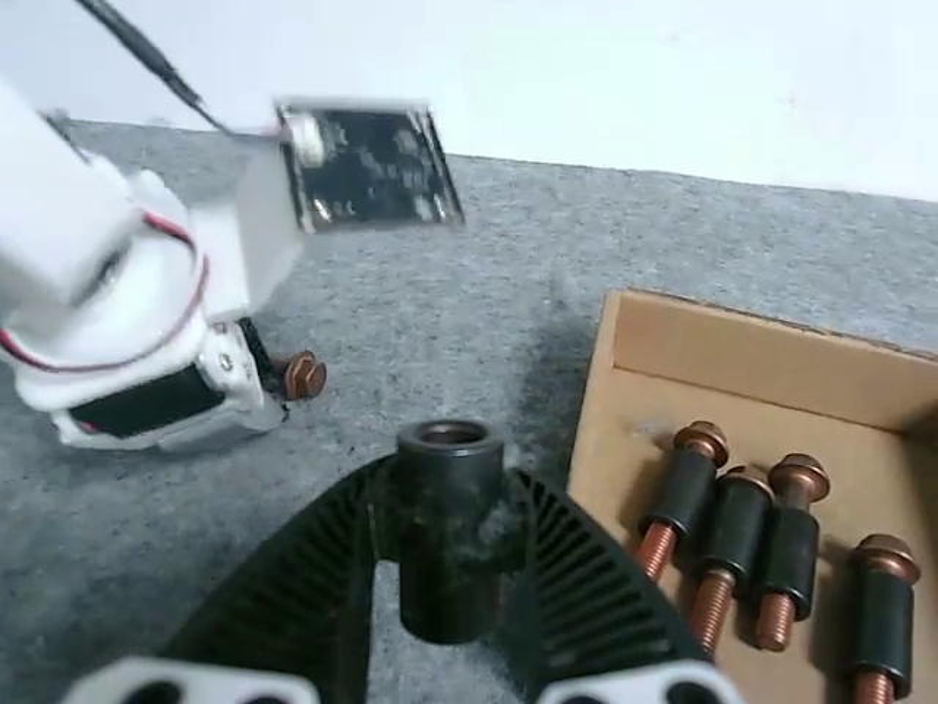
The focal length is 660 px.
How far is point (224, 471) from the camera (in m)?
0.230
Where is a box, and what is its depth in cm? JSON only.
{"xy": [761, 361], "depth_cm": 26.8}
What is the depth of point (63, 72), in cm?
40.1
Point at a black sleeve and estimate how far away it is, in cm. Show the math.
Pixel: (444, 536)
Edges: (399, 535), (526, 526)
Span in the image = √((526 − 399)² + (535 − 526)²) = 127 px
Real span ≈ 2.1 cm
Depth = focal length × real span / span in the image = 660 × 2.1 / 127 = 10.9 cm
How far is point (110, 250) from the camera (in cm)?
14.7
